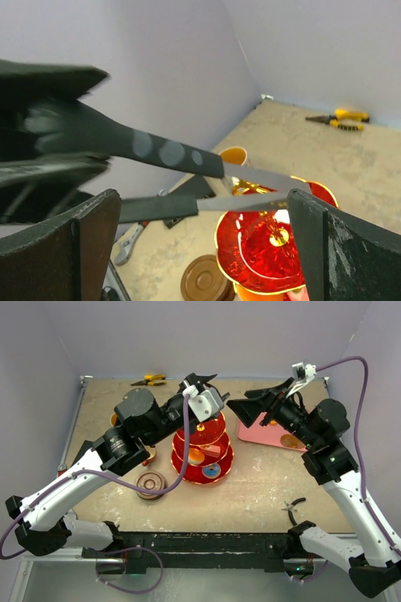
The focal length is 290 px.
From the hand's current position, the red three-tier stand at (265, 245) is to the right.
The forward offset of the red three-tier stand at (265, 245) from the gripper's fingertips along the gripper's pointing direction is 6.0 centimeters.
